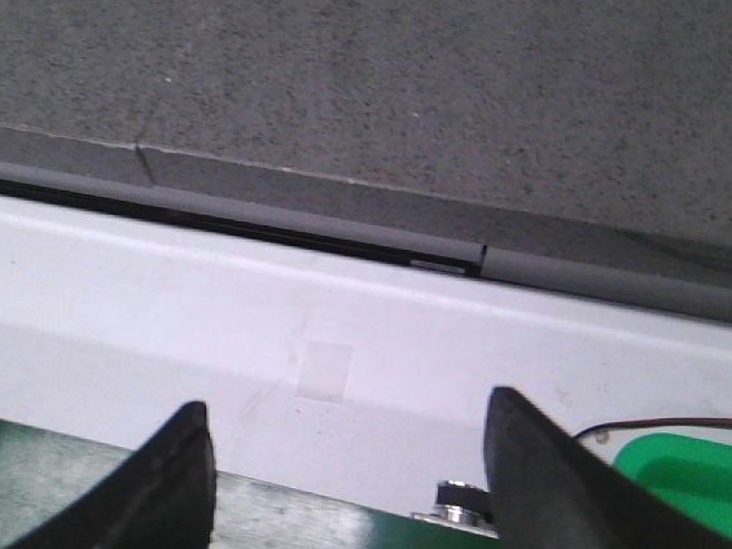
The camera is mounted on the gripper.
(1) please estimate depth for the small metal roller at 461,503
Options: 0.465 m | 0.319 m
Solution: 0.319 m
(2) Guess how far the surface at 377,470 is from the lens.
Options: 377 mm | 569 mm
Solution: 377 mm
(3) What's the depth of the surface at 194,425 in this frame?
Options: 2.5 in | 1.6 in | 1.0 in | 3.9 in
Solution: 3.9 in
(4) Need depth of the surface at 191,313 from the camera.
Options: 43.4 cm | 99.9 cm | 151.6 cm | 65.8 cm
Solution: 43.4 cm
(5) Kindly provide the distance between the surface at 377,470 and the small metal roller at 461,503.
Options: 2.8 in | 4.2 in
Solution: 2.8 in
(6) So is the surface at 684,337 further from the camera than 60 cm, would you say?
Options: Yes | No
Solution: No
